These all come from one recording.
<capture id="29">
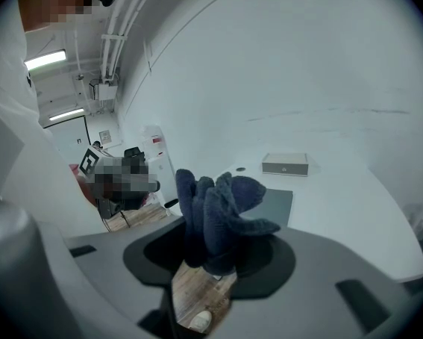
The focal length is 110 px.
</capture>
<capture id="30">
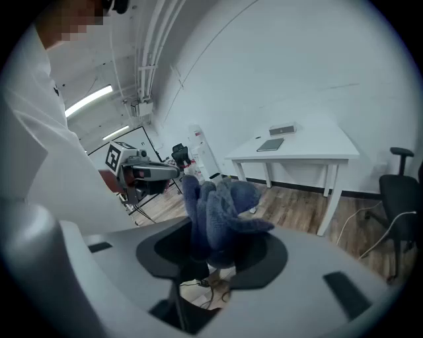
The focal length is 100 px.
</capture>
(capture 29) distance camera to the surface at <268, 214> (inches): 13.2
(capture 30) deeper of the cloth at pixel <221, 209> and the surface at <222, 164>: surface at <222, 164>
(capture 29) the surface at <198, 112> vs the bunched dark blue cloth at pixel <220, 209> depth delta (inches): 34.7
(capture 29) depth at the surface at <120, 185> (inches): 7.4
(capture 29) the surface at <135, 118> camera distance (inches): 82.6
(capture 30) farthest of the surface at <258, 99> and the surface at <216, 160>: surface at <216, 160>
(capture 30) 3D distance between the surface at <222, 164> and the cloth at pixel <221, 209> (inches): 78.3
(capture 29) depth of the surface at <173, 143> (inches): 55.7
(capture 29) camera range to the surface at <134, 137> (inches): 98.1
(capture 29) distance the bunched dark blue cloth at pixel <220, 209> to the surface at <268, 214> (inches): 13.1
